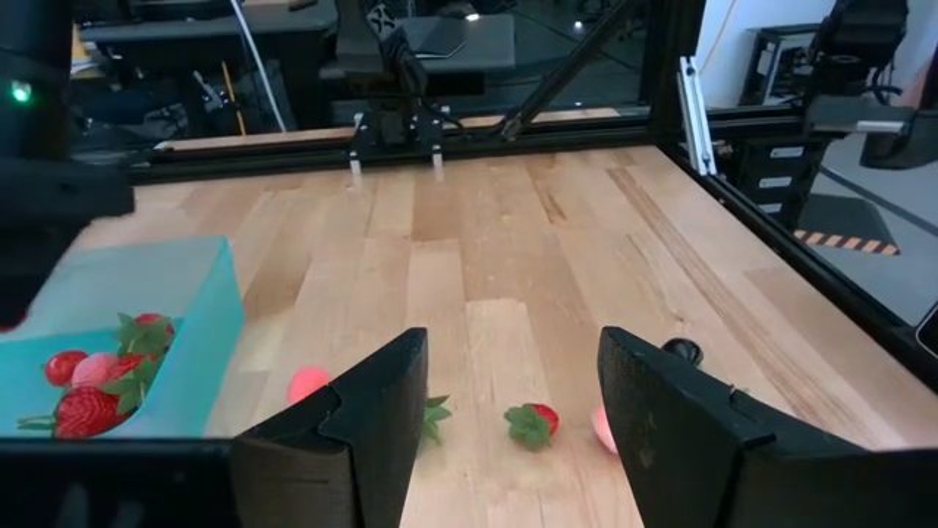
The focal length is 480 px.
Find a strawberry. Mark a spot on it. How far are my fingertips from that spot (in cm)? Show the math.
Where the fingertips would meet: pixel (517, 351), depth ≈ 11.0 cm
Strawberry: pixel (532, 418), depth ≈ 26.2 cm
Forward = object depth - fingertip depth = 26.2 - 11.0 = 15.2 cm
Right of the fingertips ≈ 2.3 cm
Down from the fingertips ≈ 6.4 cm
Total distance = √(forward² + right² + down²) = √(15.2² + 2.3² + 6.4²) = 16.7 cm
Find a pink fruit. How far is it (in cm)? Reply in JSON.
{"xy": [93, 371], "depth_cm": 30.1}
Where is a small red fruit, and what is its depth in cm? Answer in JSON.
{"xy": [60, 365], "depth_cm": 31.7}
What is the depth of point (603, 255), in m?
0.431
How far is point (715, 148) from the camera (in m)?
0.662
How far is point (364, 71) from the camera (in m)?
0.555
